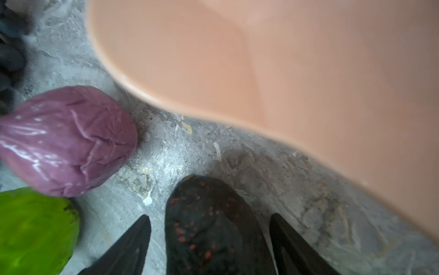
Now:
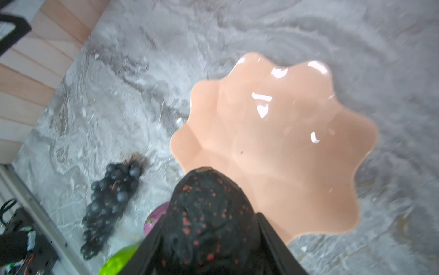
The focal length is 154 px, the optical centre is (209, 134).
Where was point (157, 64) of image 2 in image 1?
out of view
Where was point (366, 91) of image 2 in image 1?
out of view
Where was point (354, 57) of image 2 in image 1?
out of view
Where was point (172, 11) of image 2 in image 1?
out of view
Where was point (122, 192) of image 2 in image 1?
out of view
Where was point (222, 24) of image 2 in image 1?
out of view
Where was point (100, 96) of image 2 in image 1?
out of view
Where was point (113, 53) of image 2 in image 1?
out of view
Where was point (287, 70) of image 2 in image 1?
out of view
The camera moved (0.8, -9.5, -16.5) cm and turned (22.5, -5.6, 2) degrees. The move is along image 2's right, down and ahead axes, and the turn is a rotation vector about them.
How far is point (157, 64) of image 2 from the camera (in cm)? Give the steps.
Same point in image 1: out of view, so can't triangulate
Depth by eye ≈ 39.1 cm
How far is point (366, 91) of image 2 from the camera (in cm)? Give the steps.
Same point in image 1: out of view, so can't triangulate
Depth by eye ≈ 23.8 cm
